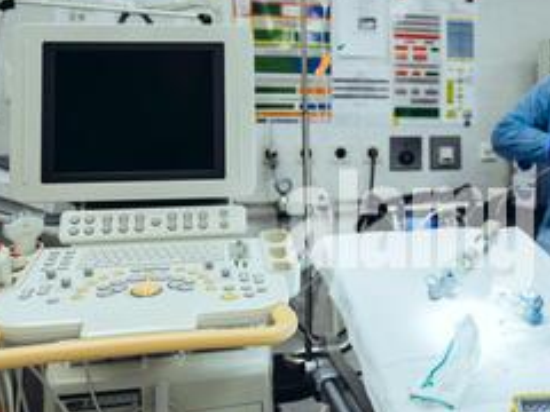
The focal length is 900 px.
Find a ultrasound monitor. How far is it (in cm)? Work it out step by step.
Position in the image: (131, 113)
Endpoints: (14, 115), (250, 111)
Span in pixels = sqrt((250 - 14)^2 + (115 - 111)^2) = 236 px
True span: about 44.9 cm
Depth = focal length * true span / span in pixels = 900 * 44.9 / 236 = 171.2 cm
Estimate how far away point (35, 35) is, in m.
1.664
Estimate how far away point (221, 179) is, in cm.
176.1
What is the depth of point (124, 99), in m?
1.712
